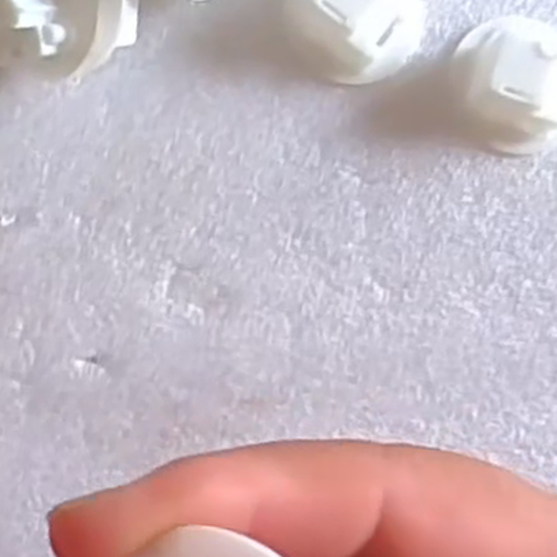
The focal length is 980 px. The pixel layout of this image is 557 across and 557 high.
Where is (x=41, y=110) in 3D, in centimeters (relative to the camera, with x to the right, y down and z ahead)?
(-5.5, -3.9, 21.9)

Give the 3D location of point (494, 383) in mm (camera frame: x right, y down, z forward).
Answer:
(49, 24, 236)

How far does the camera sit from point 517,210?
0.784ft

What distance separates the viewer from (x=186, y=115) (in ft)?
0.738

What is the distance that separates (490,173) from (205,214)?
6.9cm

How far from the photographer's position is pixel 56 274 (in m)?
0.218

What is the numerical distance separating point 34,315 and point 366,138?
0.287 ft

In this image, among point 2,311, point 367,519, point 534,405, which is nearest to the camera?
point 367,519

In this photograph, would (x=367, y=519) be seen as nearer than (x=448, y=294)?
Yes

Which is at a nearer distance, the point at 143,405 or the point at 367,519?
the point at 367,519

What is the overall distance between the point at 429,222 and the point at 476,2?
5.6 centimetres

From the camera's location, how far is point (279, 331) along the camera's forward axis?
8.93 inches

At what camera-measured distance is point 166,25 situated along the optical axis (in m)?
0.226

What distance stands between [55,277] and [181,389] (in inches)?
1.49

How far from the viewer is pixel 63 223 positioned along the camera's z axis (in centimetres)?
21.9

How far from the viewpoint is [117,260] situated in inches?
8.69

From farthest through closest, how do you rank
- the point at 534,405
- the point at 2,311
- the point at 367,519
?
the point at 534,405, the point at 2,311, the point at 367,519

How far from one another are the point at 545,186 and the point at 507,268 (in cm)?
2.2

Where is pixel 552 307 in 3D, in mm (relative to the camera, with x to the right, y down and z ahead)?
(63, 6, 239)

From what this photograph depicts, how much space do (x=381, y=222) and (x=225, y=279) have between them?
0.039 metres

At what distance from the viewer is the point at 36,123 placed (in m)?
0.219

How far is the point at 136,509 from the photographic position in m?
0.122
